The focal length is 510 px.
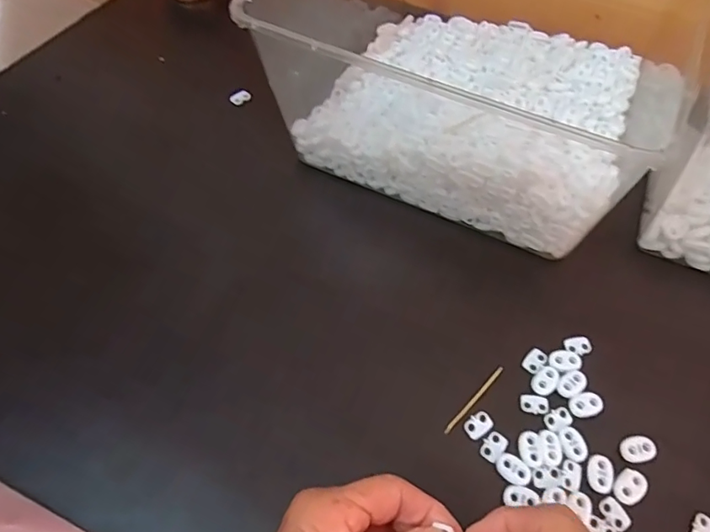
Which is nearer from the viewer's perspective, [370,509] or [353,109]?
[370,509]

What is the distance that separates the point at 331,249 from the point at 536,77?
0.830 feet

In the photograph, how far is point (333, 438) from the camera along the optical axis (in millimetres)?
340

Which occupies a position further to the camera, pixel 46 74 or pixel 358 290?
pixel 46 74

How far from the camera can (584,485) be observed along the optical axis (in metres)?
0.312

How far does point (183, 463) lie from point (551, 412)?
0.795 ft

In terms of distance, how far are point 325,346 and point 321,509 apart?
0.482 feet

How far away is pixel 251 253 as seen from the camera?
0.417 meters

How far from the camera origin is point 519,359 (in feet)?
1.176

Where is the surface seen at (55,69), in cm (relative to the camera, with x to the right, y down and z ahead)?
(-29.6, -19.6, 53.9)

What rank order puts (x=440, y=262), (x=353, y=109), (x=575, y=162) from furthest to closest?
(x=353, y=109) → (x=440, y=262) → (x=575, y=162)

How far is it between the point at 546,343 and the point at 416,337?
95 mm

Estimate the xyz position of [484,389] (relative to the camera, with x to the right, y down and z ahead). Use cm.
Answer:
(9.0, 8.6, 34.9)

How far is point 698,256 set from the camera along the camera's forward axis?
39.0 cm

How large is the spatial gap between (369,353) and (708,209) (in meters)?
0.299

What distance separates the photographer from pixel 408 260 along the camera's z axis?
40.8 centimetres

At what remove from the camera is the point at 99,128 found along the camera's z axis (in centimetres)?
48.5

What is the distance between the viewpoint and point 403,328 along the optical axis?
37.8 cm

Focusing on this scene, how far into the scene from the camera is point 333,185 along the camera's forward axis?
1.508 feet

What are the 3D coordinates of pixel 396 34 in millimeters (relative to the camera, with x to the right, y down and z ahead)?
(44, -242, 534)

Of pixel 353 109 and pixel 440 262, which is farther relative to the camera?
pixel 353 109

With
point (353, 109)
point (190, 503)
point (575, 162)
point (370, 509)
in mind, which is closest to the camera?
point (370, 509)

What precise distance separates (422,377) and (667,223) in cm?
23.1
